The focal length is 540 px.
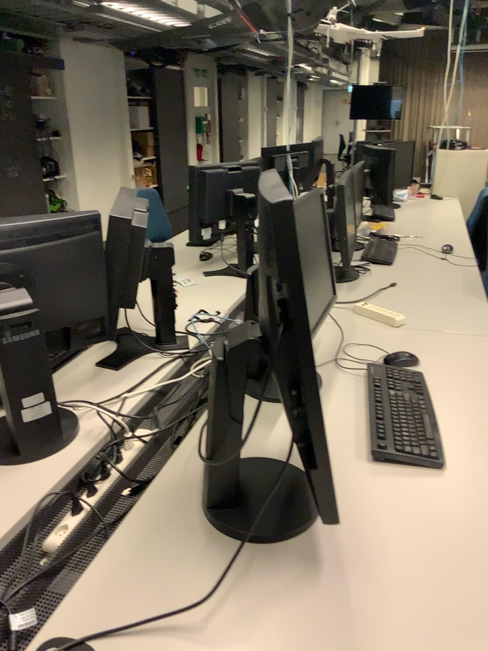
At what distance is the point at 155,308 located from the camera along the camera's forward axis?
5.77ft

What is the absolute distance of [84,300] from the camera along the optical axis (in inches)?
54.5

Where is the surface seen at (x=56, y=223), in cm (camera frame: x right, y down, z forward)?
(-45, -23, 130)

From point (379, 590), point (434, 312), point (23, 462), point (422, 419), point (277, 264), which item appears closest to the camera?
point (277, 264)

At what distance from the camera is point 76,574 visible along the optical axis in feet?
3.36

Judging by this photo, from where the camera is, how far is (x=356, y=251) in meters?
2.84

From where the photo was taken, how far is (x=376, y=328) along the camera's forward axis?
77.8 inches

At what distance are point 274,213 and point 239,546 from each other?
0.62 m

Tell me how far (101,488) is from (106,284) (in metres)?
0.53

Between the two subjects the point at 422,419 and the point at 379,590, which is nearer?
the point at 379,590

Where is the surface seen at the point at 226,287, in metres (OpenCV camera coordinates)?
(-0.08, -0.14, 2.44)

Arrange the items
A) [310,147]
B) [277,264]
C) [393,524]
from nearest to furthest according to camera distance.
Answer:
[277,264], [393,524], [310,147]

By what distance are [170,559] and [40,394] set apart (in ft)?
1.77

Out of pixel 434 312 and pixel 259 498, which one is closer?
pixel 259 498

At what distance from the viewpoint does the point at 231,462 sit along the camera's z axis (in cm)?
105

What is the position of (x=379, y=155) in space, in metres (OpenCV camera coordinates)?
(0.96, -1.16, 3.83)

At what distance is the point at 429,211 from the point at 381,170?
0.50m

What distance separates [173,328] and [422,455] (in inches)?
37.1

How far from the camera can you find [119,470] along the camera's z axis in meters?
1.27

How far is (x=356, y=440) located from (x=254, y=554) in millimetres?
446

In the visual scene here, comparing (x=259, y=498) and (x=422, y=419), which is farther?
(x=422, y=419)

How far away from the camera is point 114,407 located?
1444 millimetres

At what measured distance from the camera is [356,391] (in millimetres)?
1551
